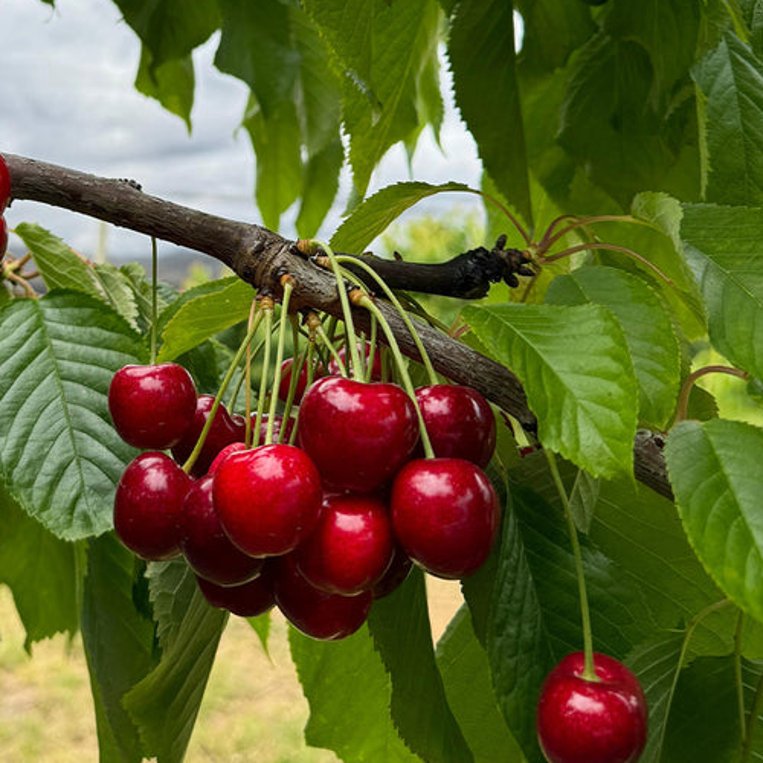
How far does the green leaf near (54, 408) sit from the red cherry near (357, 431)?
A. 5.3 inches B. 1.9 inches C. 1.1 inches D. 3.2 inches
A
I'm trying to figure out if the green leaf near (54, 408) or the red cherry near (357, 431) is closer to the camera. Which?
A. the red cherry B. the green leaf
A
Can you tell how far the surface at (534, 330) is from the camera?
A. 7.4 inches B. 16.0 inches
B
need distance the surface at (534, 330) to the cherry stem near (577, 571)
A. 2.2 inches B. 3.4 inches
A
